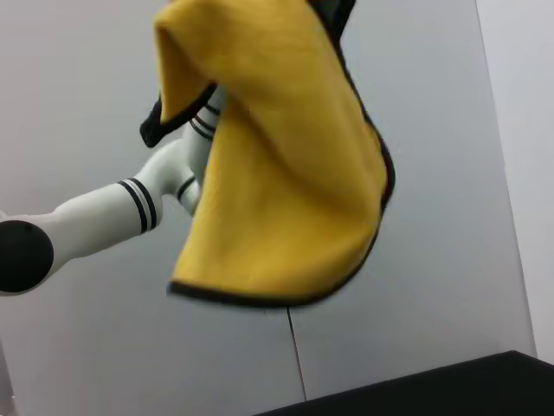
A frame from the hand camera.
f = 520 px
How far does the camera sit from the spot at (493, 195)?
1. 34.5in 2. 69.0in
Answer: 1
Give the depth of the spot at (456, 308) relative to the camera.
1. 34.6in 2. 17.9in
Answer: 1
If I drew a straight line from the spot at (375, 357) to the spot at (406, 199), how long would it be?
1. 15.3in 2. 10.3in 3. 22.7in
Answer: 2
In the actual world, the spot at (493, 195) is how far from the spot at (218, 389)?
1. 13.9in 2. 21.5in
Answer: 2
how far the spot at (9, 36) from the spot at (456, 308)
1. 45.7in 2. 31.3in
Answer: 2
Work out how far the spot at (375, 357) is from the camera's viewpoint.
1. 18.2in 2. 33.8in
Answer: 2
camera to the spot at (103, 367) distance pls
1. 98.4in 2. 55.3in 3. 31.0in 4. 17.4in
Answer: 3
